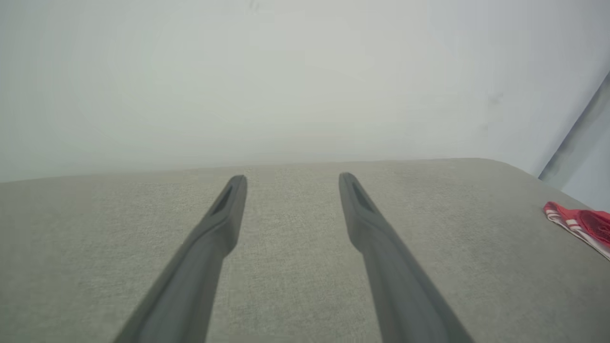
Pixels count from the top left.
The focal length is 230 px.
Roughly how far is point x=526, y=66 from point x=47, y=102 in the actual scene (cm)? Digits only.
118.7
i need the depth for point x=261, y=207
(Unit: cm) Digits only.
30.5
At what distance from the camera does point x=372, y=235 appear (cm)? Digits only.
7.3
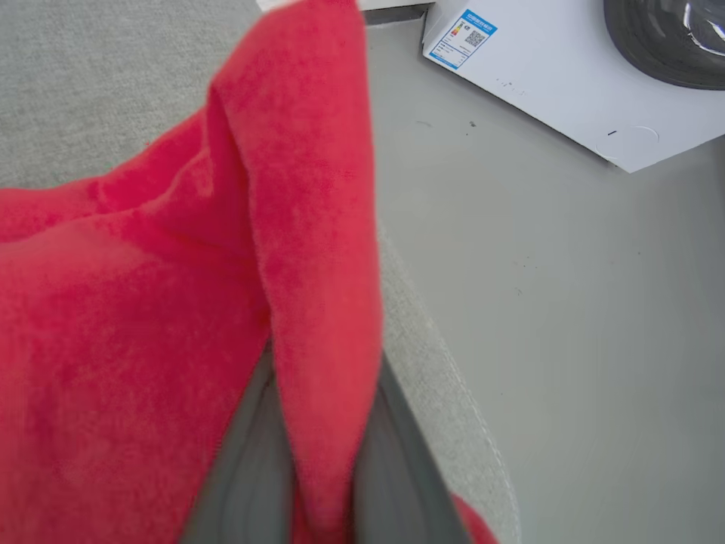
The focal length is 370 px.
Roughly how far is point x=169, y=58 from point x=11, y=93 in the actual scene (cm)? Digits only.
6.4
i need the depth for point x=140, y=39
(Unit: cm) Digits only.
14.8
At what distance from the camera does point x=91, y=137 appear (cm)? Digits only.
12.5
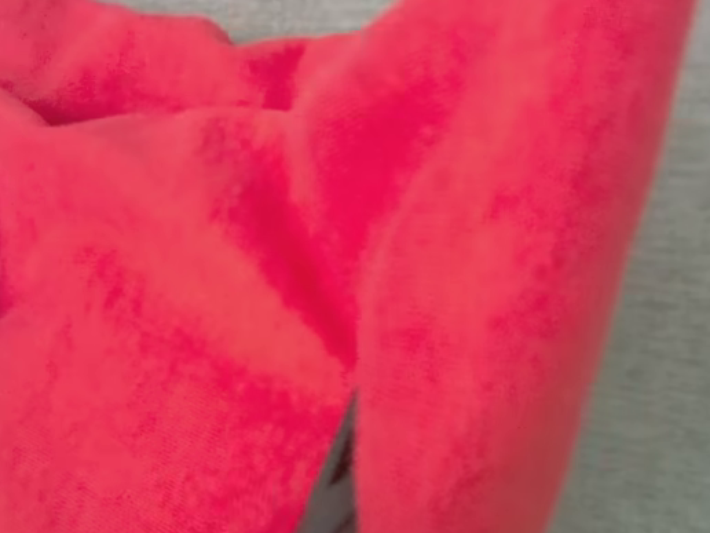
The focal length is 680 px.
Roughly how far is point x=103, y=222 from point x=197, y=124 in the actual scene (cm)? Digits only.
3.1
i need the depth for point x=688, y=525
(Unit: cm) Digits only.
12.8
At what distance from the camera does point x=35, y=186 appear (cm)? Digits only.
16.3
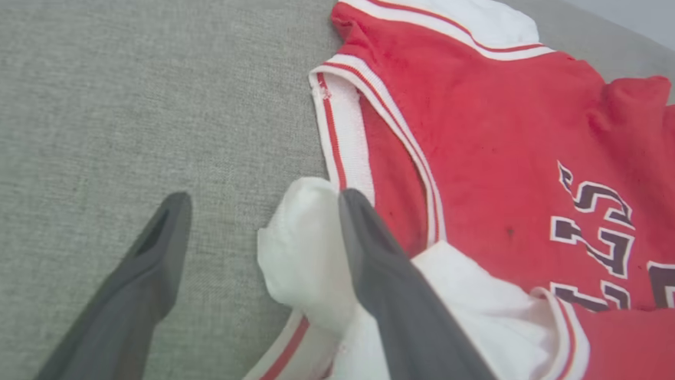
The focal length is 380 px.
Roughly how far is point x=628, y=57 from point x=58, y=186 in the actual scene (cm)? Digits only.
46.1
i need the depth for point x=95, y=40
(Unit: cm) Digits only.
16.0
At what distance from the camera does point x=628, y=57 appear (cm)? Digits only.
37.2
